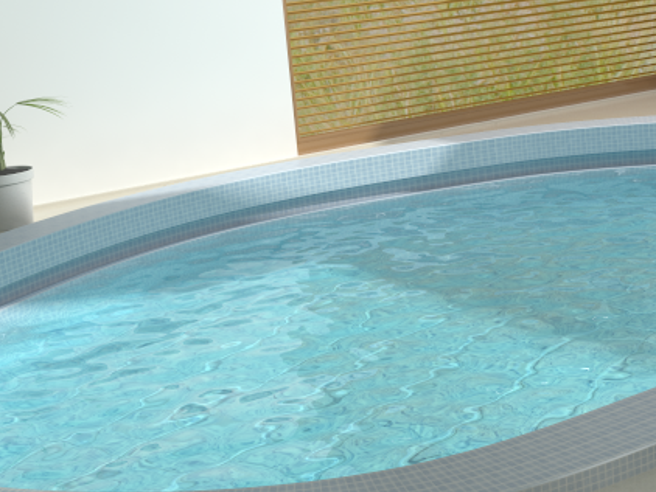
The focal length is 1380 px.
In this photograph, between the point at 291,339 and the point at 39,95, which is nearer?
the point at 291,339

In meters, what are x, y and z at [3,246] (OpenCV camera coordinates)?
(-1.89, 0.00, 8.10)

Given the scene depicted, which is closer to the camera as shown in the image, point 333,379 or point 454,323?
point 333,379

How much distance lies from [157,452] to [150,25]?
5013 mm

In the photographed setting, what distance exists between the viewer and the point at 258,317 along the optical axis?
7.31 meters

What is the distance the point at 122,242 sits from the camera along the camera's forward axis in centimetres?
903

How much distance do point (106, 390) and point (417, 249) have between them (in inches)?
107

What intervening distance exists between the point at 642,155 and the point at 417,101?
7.79 metres

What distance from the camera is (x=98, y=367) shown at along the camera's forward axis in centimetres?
672

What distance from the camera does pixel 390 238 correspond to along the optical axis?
29.0 feet

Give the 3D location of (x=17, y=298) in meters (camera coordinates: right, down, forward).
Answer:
(-1.83, 0.31, 8.23)

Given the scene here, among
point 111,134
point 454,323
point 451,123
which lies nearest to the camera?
point 454,323

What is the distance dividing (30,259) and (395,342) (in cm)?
262

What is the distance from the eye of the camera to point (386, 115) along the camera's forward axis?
18183 mm

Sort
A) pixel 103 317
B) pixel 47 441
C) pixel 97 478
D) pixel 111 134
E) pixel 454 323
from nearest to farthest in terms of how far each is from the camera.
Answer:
pixel 97 478 → pixel 47 441 → pixel 454 323 → pixel 103 317 → pixel 111 134

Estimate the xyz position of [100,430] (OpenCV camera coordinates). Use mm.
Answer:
(-953, 774, 5837)

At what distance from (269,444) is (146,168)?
4.86 m

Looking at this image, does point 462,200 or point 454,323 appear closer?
point 454,323

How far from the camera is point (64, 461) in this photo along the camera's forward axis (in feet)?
18.1

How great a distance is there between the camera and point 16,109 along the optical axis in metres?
9.47

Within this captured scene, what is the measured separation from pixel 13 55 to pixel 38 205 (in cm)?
105

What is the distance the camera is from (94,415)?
19.8 ft

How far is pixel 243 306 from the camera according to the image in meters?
7.56
